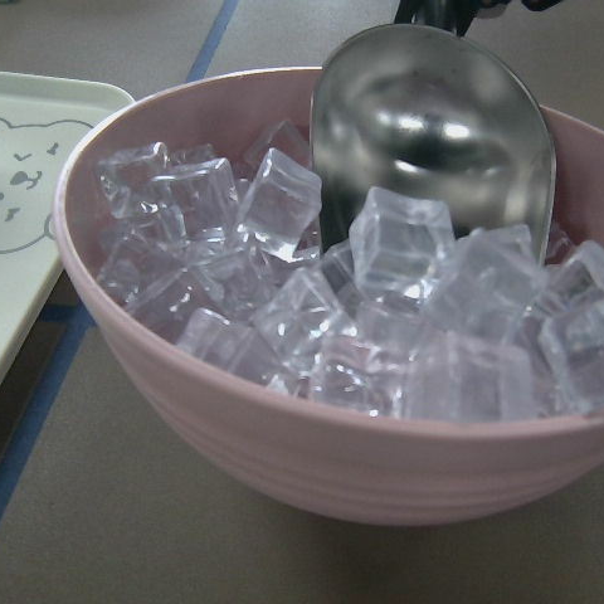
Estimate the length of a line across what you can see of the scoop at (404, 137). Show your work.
Actual size ≈ 9.3 cm
Edge pixels: (311, 132), (552, 146)
Size in pixels = √((552 - 311)² + (146 - 132)²) = 241 px
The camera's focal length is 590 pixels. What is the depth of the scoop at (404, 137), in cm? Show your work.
Distance from the camera = focal length × actual size / size in pixels = 590 × 9.3 / 241 = 22.8 cm
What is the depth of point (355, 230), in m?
0.181
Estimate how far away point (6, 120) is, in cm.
33.9
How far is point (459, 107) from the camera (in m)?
0.225
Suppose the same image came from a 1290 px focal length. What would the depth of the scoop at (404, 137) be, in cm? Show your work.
Distance from the camera = focal length × actual size / size in pixels = 1290 × 9.3 / 241 = 49.8 cm
